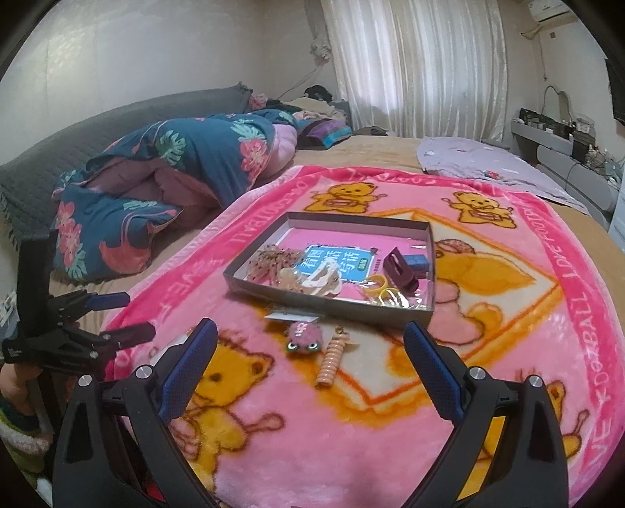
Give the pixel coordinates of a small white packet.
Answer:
(289, 315)

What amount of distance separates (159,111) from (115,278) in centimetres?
126.4

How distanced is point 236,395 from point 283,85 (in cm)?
310.1

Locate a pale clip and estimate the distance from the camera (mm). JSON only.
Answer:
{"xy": [322, 279], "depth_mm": 329}

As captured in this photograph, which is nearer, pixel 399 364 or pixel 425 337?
pixel 425 337

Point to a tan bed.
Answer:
[375,147]

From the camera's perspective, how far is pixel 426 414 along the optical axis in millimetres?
175

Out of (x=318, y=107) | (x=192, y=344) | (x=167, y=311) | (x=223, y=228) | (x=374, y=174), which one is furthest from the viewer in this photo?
(x=318, y=107)

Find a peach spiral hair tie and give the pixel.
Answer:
[332, 362]

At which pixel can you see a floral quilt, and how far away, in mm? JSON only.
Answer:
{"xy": [176, 164], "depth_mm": 515}

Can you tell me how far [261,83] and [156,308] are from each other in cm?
276.2

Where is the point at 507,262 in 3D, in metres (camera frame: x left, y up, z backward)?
(-0.361, -0.011, -0.329)

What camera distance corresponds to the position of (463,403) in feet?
0.189

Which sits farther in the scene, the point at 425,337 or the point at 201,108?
the point at 201,108

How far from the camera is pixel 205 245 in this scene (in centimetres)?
52.7

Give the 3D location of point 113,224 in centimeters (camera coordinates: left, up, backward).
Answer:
(49.9, 8.2, -45.2)

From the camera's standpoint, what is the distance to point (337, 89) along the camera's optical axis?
2312 millimetres

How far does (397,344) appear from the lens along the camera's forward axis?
25.7cm

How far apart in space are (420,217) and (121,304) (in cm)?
57.5

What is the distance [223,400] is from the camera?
0.703 feet

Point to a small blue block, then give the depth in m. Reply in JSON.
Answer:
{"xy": [418, 261], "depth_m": 0.337}

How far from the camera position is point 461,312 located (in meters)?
0.275

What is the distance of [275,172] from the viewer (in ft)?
3.023
